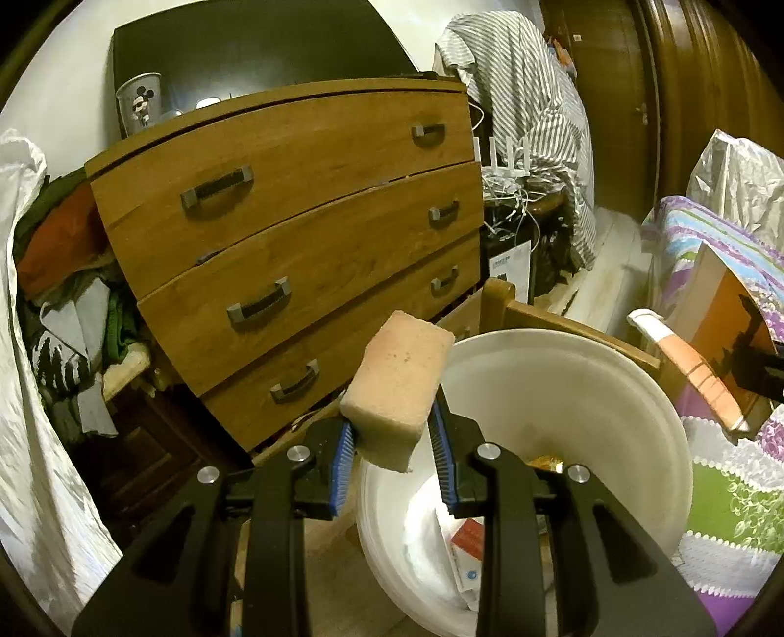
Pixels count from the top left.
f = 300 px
If pixels are streamed from the bottom row upward, does the wooden dresser arrive after the pink sponge?
=> Yes
Does dragging the white bucket at 588,373 rightward take it away from the middle of the image?
=> Yes
If a printed copy of the photo were rotated by 180 degrees twice, where would the white bucket at 588,373 be, right or left?
=> Right
